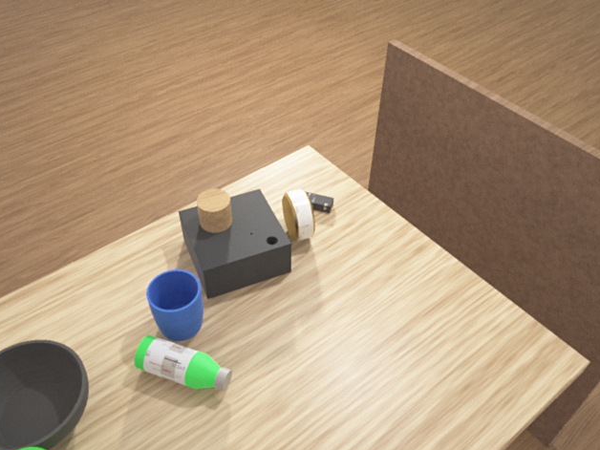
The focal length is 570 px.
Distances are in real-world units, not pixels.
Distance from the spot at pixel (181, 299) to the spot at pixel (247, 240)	139 millimeters
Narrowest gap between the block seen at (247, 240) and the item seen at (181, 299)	20 millimeters
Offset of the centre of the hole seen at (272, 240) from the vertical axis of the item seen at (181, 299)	176 millimeters
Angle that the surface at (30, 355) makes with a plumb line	15 deg
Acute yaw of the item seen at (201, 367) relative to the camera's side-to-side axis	20 deg
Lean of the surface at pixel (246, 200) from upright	90 deg
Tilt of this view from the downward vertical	44 deg
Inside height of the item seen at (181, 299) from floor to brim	78 millimeters
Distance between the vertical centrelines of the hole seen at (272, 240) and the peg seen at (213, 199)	102 millimeters
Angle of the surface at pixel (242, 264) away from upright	1 deg
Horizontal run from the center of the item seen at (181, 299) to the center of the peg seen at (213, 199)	159 millimeters
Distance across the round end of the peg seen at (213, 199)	53 millimeters
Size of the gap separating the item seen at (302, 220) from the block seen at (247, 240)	26 millimeters
